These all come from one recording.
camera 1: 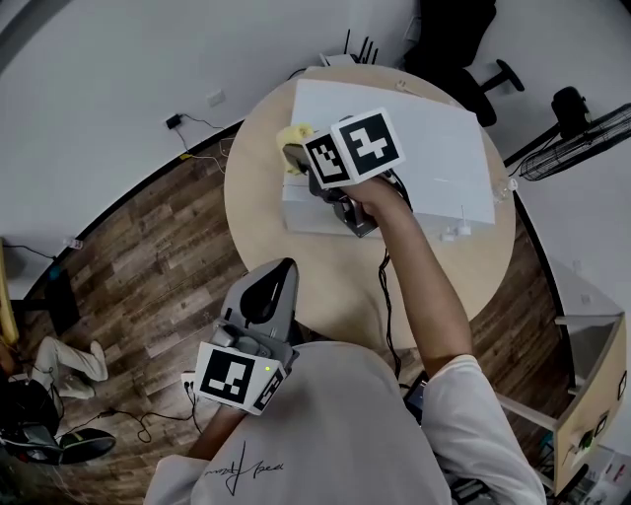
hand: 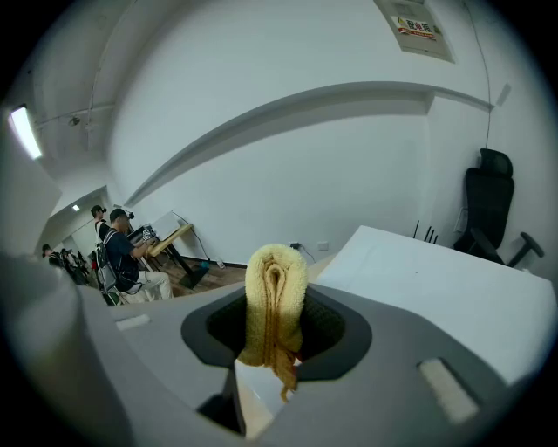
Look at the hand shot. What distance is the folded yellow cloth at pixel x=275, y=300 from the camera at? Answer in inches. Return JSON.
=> {"result_in": 3.1}
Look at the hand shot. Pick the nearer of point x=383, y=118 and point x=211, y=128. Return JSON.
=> {"result": "point x=383, y=118"}
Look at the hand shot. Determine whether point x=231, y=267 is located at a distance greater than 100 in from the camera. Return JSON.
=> {"result": false}
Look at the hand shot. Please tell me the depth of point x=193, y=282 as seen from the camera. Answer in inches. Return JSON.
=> {"result_in": 63.3}
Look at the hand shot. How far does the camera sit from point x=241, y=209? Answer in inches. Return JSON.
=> {"result_in": 47.6}
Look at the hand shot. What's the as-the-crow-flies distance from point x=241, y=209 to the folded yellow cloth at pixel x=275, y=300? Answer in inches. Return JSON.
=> {"result_in": 46.8}
